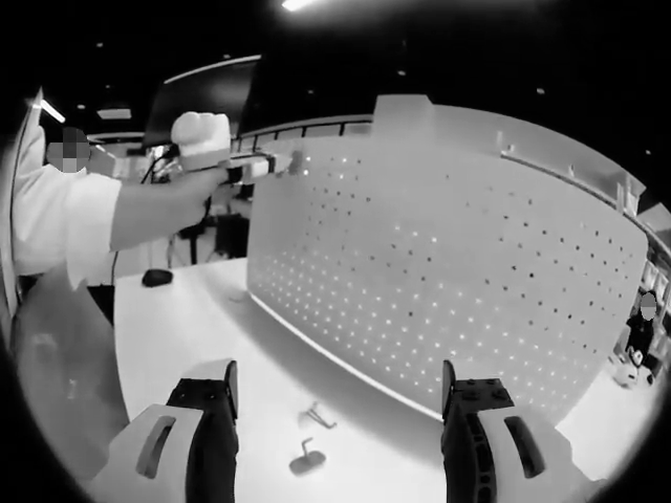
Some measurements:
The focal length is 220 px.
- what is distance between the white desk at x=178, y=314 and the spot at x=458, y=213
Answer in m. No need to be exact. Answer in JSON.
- {"value_m": 0.53}
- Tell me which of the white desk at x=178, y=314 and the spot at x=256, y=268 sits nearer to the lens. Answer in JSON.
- {"value": "white desk at x=178, y=314"}
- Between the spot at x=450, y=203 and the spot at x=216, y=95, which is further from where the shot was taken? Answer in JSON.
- {"value": "spot at x=216, y=95"}
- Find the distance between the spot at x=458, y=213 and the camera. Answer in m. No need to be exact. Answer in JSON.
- {"value_m": 0.23}
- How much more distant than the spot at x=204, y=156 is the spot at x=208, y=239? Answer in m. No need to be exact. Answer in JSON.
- {"value_m": 3.08}
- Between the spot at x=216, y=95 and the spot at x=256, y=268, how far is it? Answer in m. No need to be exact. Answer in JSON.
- {"value_m": 0.66}
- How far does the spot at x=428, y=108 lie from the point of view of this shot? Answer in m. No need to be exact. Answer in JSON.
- {"value_m": 2.19}
